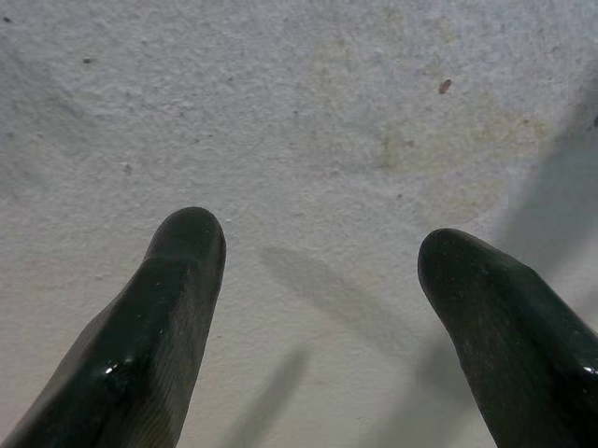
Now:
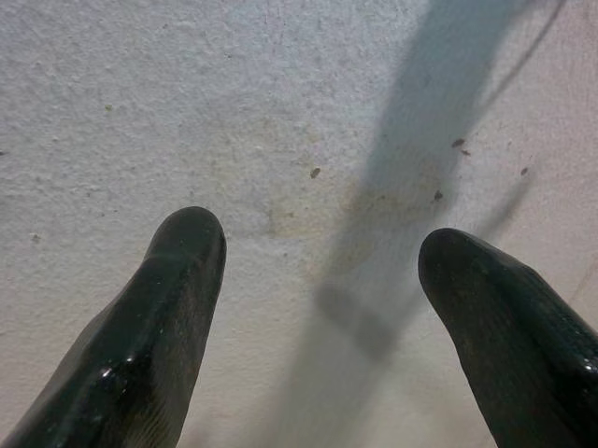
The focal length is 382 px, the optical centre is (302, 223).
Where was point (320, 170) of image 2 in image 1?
[451, 82]
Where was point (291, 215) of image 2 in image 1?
[411, 143]
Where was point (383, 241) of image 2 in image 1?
[518, 181]
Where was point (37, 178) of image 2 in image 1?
[127, 93]
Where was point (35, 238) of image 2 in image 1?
[127, 168]
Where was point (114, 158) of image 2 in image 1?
[209, 65]
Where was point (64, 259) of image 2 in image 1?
[157, 194]
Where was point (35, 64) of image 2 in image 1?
out of view
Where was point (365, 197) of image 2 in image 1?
[503, 121]
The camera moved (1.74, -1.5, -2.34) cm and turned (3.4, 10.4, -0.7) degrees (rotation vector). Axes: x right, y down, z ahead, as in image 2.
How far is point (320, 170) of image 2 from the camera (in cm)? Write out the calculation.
Same point in image 1: (451, 82)
Lens distortion: small
With the camera's turn undone = (451, 82) rotated by (-3.4, -10.4, 0.7) degrees = (375, 115)
Parallax in x = 375 - 320 = 55 px
Pixels from centre = 375 - 302 = 73 px
Depth = (focal length * move right - pixels from centre * move ahead) / parallax = (382 * 1.74 - 73 * (-2.34)) / 55 = (664.68 - (-170.82)) / 55 = 835.5 / 55 = 15.2 cm
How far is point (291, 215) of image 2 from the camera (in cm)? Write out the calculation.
Same point in image 1: (411, 143)
Lens distortion: small
With the camera's turn undone = (411, 143) rotated by (-3.4, -10.4, 0.7) degrees = (339, 170)
Parallax in x = 339 - 291 = 48 px
Pixels from centre = 339 - 302 = 37 px
Depth = (focal length * move right - pixels from centre * move ahead) / parallax = (382 * 1.74 - 37 * (-2.34)) / 48 = (664.68 - (-86.58)) / 48 = 751.26 / 48 = 15.7 cm
